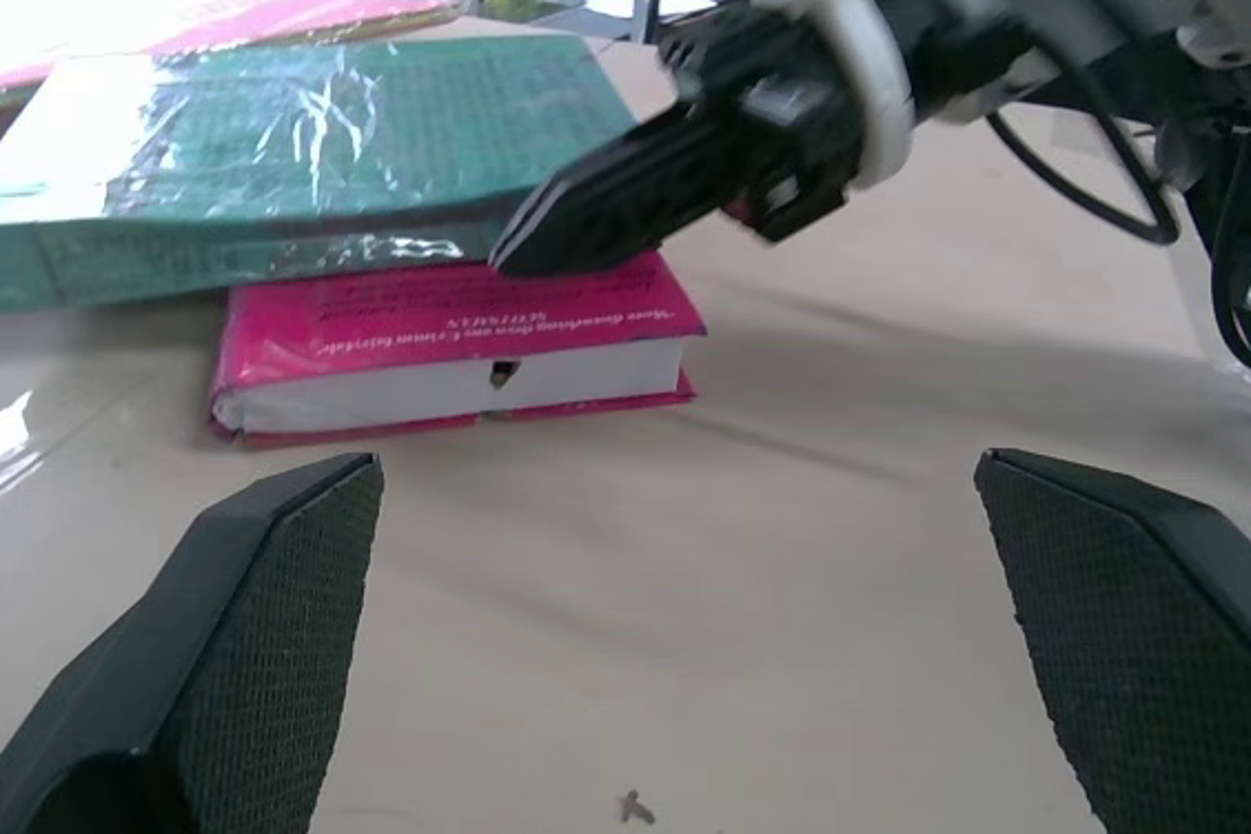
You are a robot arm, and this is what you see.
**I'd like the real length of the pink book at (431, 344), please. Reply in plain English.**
I'd say 154 millimetres.

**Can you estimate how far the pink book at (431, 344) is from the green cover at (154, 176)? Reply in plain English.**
I get 126 millimetres.

